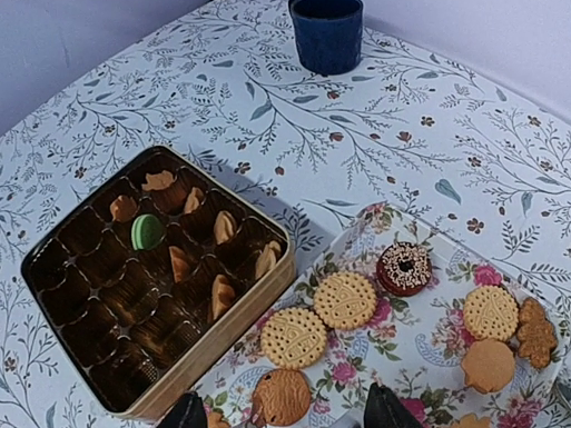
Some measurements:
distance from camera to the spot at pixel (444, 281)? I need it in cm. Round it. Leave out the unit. 29
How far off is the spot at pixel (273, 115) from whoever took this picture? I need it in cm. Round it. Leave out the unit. 43
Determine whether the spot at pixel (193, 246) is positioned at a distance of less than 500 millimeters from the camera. Yep
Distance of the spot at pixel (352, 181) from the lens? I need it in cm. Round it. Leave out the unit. 36
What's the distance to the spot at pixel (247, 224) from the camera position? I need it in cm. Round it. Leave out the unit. 29
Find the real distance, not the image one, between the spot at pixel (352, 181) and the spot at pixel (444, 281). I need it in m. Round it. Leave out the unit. 0.13
